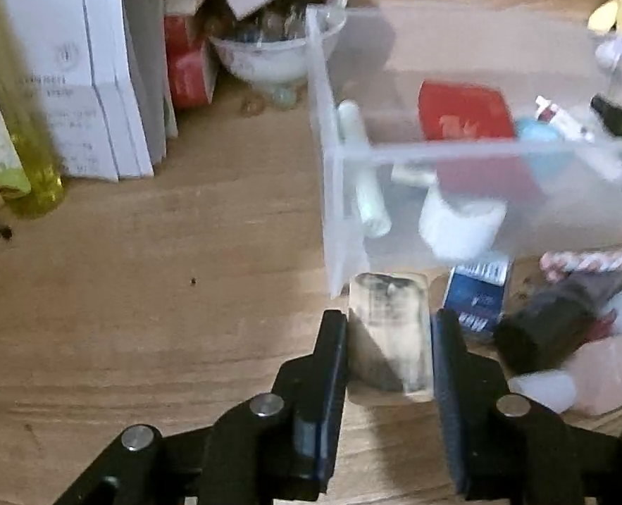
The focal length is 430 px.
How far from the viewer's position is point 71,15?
0.179m

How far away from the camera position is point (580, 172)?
15.1 centimetres

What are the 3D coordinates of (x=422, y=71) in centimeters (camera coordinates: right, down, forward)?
(7.4, -12.5, 27.3)

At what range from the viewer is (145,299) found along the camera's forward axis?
20.4cm

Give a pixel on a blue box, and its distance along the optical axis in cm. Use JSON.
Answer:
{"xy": [480, 291], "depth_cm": 18.7}

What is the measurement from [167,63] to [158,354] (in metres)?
0.188

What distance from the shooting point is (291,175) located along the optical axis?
25.6 centimetres

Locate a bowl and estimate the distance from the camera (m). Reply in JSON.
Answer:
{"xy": [280, 55], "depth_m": 0.269}

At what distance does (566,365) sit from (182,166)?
0.241m

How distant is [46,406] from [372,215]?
0.569ft

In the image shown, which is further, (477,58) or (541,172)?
(477,58)

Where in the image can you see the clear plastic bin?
(533, 189)

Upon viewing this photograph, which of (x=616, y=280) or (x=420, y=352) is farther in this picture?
(x=616, y=280)

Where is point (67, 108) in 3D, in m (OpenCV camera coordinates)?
(-0.151, -0.081, 0.222)

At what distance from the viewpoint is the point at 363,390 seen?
0.392 feet

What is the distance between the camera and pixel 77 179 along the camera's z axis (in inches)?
10.51

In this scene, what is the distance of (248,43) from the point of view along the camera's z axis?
10.49 inches

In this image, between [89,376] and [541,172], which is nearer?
[541,172]

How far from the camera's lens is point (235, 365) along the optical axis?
18.0 cm

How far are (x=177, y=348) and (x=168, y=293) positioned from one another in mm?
31
